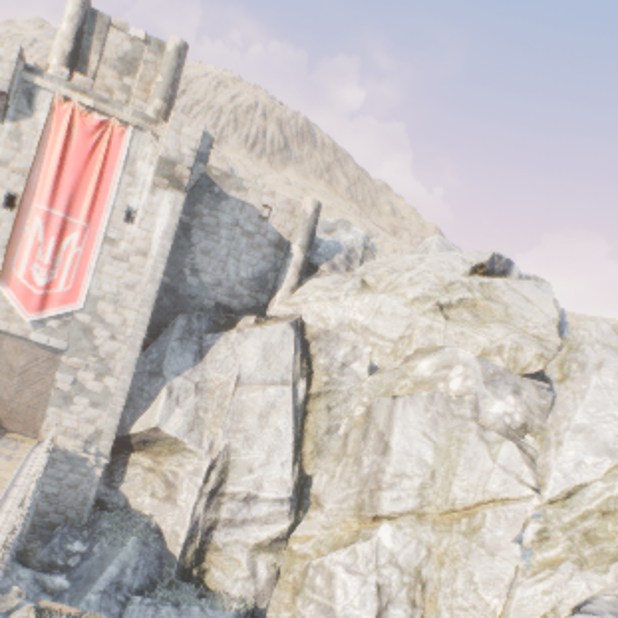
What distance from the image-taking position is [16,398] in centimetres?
2579

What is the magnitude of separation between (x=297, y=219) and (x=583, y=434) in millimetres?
17212

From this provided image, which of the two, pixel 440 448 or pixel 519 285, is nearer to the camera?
pixel 440 448

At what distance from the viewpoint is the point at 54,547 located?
24.5m

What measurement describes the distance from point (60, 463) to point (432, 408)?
15764 millimetres

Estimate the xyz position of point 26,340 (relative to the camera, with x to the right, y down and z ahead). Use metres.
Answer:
(-11.83, 1.42, 26.09)

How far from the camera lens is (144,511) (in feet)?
85.0

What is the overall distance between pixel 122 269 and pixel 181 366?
16.8 ft

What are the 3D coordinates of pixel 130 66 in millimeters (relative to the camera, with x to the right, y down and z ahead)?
(-8792, -11335, 33168)

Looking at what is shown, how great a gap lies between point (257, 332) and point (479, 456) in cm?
1198

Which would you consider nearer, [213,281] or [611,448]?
[611,448]

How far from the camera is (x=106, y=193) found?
27242 mm

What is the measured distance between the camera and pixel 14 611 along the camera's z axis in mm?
9233

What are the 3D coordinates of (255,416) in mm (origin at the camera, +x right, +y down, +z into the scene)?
(-2414, 4864, 27738)

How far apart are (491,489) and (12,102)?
2341 centimetres

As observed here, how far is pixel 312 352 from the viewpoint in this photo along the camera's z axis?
30.3 metres

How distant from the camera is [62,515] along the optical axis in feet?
84.7

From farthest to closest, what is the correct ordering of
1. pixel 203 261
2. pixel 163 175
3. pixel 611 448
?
pixel 203 261
pixel 163 175
pixel 611 448

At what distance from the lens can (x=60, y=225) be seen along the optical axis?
2642 cm

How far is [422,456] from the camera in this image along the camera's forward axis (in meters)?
23.9

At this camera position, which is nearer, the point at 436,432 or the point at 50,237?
the point at 436,432

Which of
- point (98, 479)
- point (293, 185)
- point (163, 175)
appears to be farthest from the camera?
point (293, 185)

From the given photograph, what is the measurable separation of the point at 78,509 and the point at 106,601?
5168 mm
